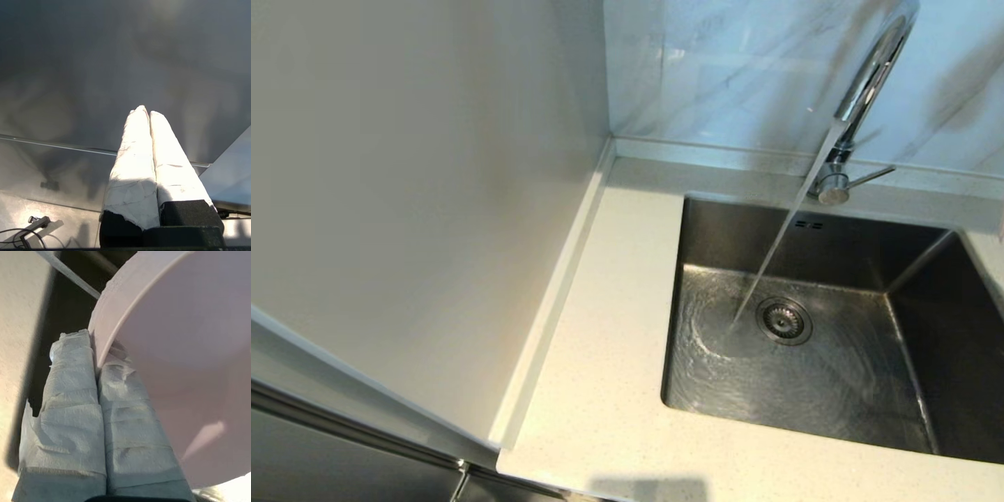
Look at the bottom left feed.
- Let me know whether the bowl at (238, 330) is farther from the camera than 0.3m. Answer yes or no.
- No
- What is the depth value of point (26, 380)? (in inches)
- 19in
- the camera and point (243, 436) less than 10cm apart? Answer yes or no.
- No
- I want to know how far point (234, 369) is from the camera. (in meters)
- 0.20m
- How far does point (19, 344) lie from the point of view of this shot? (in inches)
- 19in
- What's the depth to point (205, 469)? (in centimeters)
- 19cm
